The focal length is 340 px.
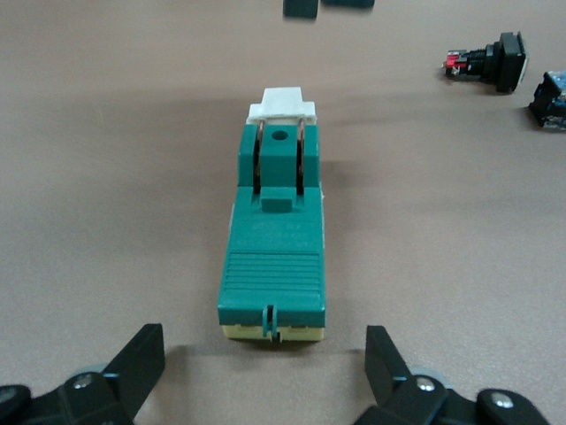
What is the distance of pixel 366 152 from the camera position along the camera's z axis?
244 millimetres

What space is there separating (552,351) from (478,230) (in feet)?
0.23

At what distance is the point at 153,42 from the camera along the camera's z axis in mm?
387

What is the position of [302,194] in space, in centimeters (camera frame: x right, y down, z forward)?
(0.8, -1.1, 17.5)

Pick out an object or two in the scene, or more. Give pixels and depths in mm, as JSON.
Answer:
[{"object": "switch", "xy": [275, 249], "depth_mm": 151}]

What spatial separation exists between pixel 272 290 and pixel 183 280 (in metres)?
0.06

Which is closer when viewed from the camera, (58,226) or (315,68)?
(58,226)

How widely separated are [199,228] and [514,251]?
0.572ft

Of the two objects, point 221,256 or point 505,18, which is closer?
point 221,256

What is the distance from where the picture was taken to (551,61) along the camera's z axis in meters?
0.34

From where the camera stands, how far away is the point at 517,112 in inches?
10.98

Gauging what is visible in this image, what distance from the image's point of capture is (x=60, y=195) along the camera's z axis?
21.9 cm

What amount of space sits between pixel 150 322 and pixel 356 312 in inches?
3.80

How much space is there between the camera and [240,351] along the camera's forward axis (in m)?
0.15

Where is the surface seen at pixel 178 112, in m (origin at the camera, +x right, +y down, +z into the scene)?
(-0.090, -0.086, 0.284)

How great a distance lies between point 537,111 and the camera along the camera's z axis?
270 millimetres

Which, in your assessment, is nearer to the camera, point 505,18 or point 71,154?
point 71,154

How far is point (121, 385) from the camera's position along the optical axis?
11.4 centimetres
